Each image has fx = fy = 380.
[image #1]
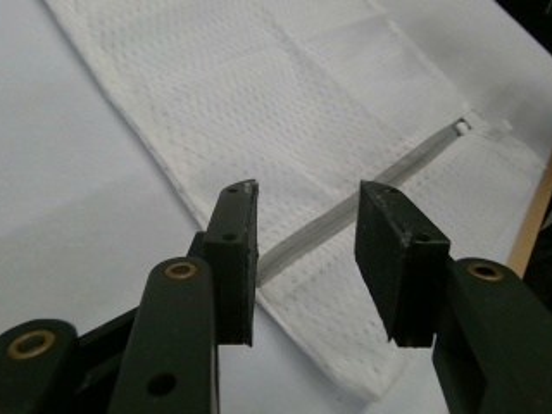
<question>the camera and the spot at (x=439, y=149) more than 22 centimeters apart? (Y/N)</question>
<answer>Y</answer>
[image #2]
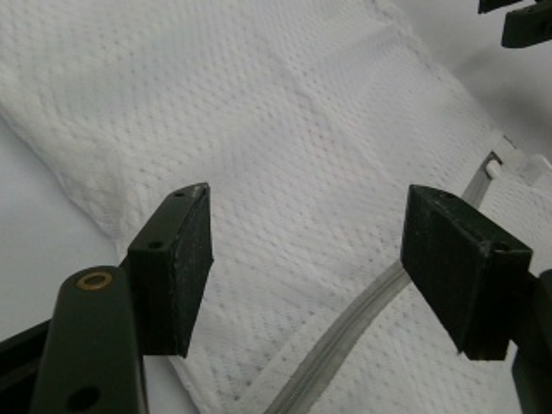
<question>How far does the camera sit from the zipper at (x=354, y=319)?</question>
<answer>17.4 centimeters</answer>
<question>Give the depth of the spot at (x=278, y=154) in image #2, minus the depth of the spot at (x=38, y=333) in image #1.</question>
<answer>13.6 centimeters</answer>
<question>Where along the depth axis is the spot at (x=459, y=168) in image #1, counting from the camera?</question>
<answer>29.2 centimeters</answer>
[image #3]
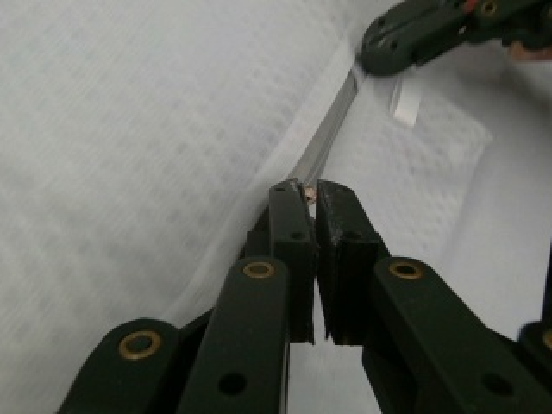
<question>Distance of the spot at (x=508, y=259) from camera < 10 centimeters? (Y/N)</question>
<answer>N</answer>
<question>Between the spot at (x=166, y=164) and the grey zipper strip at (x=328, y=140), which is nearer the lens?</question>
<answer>the spot at (x=166, y=164)</answer>
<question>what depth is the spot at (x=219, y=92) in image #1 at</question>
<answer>21.5 centimeters</answer>
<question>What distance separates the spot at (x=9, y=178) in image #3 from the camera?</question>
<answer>9.4 centimeters</answer>
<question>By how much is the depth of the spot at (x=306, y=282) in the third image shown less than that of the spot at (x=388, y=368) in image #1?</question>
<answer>10.9 centimeters</answer>
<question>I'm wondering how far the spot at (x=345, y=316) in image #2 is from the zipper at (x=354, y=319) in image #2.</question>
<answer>0.5 centimeters</answer>
